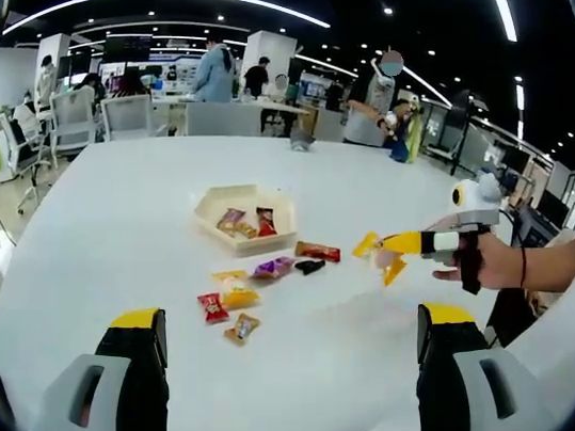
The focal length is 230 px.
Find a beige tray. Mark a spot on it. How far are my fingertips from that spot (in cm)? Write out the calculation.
Where the fingertips would meet: at (283, 290), depth ~ 12.4 cm
Beige tray: at (237, 196), depth ~ 52.0 cm
Ahead = object depth - fingertip depth = 52.0 - 12.4 = 39.6 cm
Right of the fingertips ~ -11.4 cm
Down from the fingertips ~ -6.6 cm
Straight-line distance = sqrt(ahead**2 + right**2 + down**2) = sqrt(39.6**2 + (-11.4)**2 + (-6.6)**2) = 41.7 cm
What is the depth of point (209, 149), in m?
0.826
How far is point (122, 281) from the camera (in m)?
0.257
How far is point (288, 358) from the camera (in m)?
0.226
